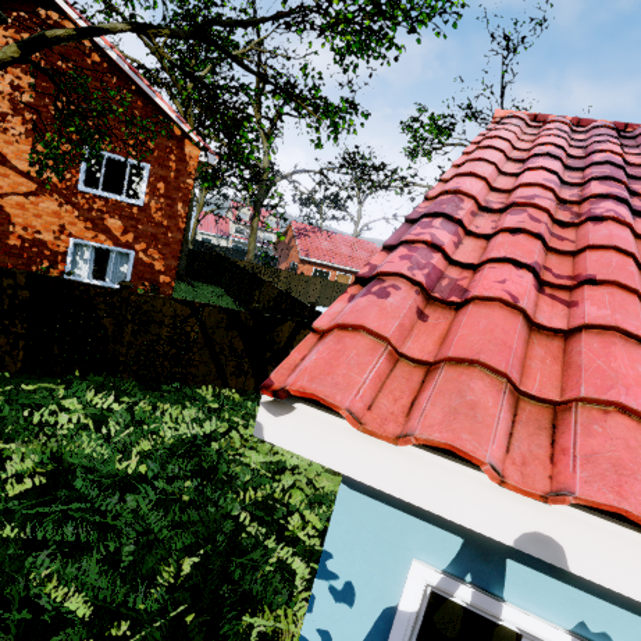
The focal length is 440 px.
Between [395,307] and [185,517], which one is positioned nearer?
[395,307]

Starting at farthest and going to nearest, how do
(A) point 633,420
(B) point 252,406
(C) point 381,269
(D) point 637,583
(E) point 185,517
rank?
(B) point 252,406
(E) point 185,517
(C) point 381,269
(A) point 633,420
(D) point 637,583

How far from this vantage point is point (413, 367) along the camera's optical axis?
210 centimetres

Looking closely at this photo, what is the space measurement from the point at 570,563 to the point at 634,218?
296 centimetres

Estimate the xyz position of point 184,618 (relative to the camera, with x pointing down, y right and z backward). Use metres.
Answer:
(3.59, -1.64, -5.35)

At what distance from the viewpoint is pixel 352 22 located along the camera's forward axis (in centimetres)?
864

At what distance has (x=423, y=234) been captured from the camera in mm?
2964

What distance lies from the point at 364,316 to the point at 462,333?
18.8 inches

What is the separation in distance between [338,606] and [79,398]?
30.4 ft

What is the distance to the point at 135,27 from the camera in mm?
7957

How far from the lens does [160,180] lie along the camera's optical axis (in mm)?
15618

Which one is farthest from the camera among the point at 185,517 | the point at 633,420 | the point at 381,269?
the point at 185,517

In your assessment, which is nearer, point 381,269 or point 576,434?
point 576,434

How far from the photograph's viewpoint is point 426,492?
1.73m

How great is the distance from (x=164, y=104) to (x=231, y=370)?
30.4 ft

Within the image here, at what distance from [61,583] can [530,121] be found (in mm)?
8335

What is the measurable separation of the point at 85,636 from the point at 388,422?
15.5 ft

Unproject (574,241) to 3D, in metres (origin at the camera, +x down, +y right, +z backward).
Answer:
(-0.55, 1.79, -3.11)

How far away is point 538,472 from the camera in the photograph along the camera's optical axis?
1613 mm

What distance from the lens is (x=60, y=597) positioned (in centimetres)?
487

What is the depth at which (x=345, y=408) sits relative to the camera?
176 centimetres

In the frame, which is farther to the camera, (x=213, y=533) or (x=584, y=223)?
(x=213, y=533)

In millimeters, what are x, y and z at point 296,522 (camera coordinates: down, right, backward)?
(3412, -394, -7487)
